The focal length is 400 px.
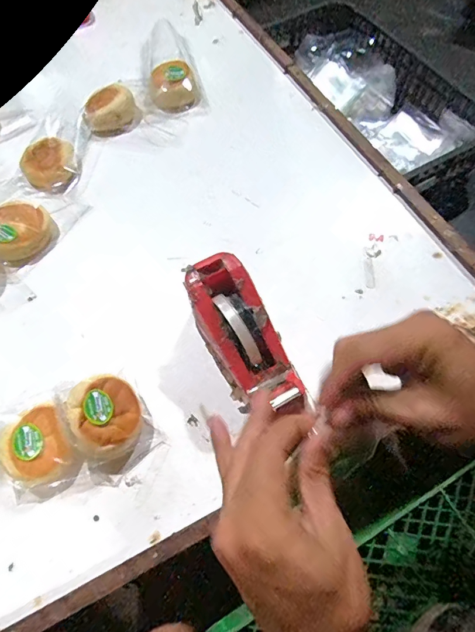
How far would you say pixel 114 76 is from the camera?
0.734 metres

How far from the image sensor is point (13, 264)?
556mm

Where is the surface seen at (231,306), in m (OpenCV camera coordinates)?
(-0.006, -0.009, 0.416)

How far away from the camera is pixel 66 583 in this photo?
41.1 centimetres

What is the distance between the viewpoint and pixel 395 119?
96.5 centimetres

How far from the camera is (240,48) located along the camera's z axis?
2.449ft

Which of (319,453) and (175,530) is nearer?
(319,453)

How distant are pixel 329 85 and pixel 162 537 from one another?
1.074m

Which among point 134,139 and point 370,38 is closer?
point 134,139

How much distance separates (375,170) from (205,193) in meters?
0.264

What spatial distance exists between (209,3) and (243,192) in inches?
19.51

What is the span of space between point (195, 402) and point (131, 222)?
0.973 feet

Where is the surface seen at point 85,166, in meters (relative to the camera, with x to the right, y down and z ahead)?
(-0.240, -0.237, 0.631)

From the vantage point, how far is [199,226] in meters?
0.598

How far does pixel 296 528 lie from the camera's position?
20.0 cm

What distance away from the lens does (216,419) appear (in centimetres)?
28.3

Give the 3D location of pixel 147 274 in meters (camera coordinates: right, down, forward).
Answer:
(-0.131, -0.061, 0.578)

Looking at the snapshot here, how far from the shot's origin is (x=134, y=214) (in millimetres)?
611

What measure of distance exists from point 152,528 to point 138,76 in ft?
2.396

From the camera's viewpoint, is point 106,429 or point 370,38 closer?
point 106,429

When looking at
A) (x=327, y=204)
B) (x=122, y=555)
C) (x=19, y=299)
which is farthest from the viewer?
(x=327, y=204)

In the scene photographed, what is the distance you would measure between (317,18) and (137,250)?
0.771 meters

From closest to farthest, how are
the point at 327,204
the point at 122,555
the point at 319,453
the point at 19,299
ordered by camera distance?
the point at 319,453 < the point at 122,555 < the point at 19,299 < the point at 327,204
